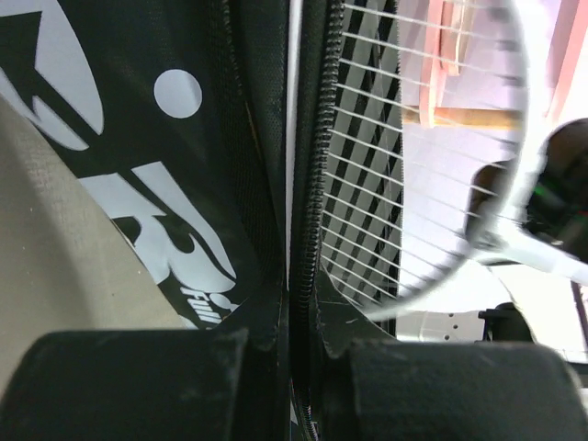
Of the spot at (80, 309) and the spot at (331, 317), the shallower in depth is the spot at (331, 317).
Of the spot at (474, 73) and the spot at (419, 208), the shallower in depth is the spot at (474, 73).
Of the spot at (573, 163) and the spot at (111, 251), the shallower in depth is the spot at (573, 163).
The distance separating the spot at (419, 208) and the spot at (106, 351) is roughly eighty-six centimetres.
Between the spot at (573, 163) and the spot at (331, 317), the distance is twenty-three centimetres.
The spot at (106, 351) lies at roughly three centimetres from the camera.
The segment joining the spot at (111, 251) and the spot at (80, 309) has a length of five centimetres.
